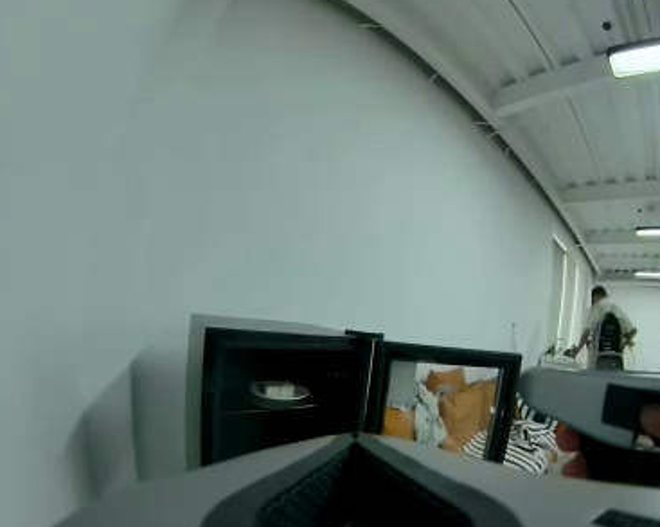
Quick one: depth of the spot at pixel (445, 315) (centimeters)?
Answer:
148.4
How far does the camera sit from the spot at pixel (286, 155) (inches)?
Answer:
41.3
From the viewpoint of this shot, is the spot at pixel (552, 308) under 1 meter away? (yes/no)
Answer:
no
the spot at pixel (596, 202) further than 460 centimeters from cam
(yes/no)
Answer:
no
